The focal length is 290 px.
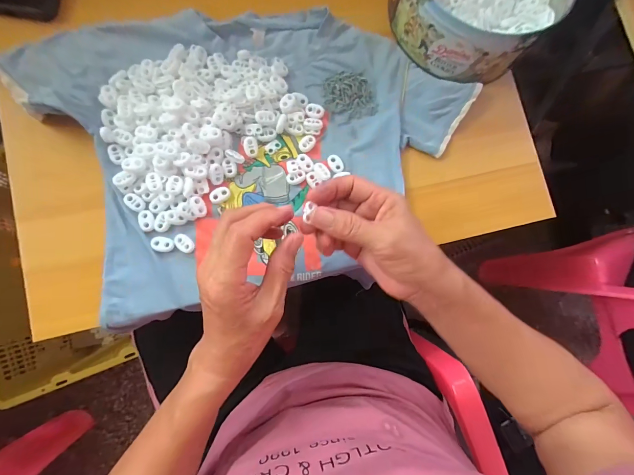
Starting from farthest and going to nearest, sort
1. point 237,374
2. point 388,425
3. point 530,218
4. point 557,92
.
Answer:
1. point 557,92
2. point 530,218
3. point 388,425
4. point 237,374

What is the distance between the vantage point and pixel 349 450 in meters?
0.237

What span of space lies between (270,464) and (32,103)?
1.252 ft

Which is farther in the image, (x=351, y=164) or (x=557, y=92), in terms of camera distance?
(x=557, y=92)

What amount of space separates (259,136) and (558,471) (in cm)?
42.4

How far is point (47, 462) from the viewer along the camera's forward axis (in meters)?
0.620

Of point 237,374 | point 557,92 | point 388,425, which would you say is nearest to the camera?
point 237,374

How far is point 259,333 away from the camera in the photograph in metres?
0.227

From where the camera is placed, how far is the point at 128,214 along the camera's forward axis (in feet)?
1.009

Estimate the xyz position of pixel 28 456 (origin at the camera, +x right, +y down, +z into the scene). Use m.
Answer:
(-0.588, 0.447, 0.599)

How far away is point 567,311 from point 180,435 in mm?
1099

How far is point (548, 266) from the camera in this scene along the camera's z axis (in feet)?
2.745

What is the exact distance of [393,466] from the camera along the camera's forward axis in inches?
8.29

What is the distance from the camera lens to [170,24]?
32.1 centimetres

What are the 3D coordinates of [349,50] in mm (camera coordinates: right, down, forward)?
(40, -228, 358)

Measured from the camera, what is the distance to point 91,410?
0.755 metres

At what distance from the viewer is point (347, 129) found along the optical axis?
13.75 inches

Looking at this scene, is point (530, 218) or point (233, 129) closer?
point (233, 129)

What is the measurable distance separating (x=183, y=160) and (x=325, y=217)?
0.557ft

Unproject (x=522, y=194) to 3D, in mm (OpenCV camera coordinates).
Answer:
(260, -54, 372)

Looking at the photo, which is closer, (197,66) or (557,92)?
(197,66)

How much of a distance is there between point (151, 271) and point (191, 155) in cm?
12.9

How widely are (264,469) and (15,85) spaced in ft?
1.446
